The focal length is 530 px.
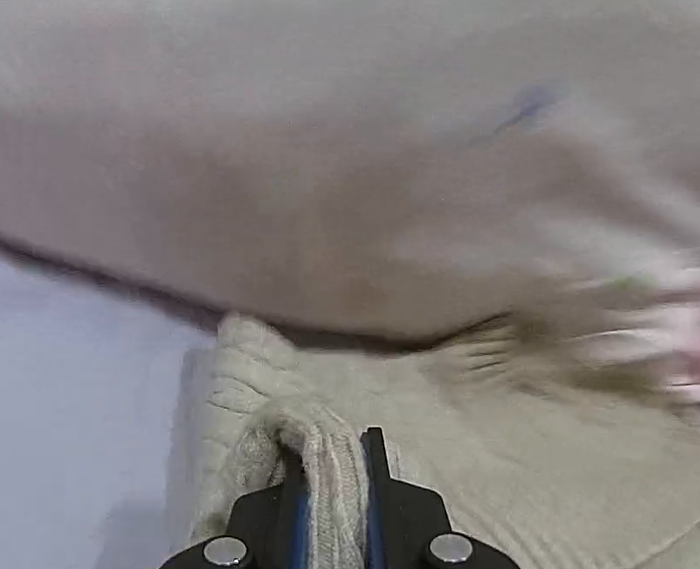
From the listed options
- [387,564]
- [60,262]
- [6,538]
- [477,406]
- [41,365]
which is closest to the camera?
[387,564]

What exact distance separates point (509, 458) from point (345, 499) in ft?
0.450

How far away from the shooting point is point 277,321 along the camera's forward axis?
237mm

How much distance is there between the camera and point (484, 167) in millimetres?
201

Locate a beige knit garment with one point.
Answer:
[558,468]

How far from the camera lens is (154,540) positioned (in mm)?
142

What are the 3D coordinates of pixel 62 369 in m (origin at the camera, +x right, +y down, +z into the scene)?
(-0.104, 0.030, 0.171)

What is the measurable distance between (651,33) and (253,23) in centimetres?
16.5

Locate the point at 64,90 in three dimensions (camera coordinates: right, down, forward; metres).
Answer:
(-0.100, -0.071, 0.161)

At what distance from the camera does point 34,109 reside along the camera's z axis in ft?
0.541

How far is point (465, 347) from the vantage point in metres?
0.246

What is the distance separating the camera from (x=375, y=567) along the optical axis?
0.079 meters

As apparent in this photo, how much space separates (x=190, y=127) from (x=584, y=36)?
154 mm

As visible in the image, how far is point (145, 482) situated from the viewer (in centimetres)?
15.6

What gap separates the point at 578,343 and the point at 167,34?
23.8 centimetres

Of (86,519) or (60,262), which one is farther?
(60,262)

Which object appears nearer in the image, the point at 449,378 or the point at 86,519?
the point at 86,519

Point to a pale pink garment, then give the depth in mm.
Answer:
(305, 79), 171 mm

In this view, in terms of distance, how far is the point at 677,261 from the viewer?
266 mm
